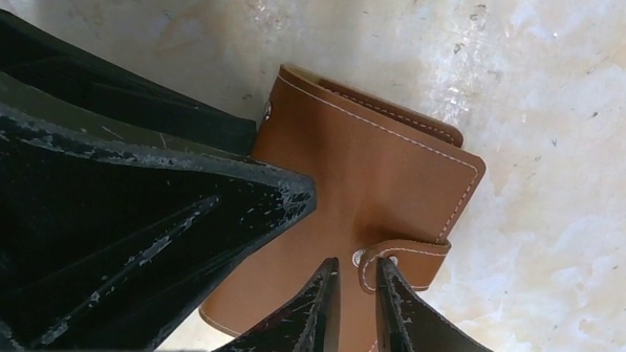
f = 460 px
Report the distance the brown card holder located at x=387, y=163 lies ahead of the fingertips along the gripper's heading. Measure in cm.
About 2.8 cm along the axis.
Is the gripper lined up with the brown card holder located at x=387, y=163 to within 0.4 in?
No
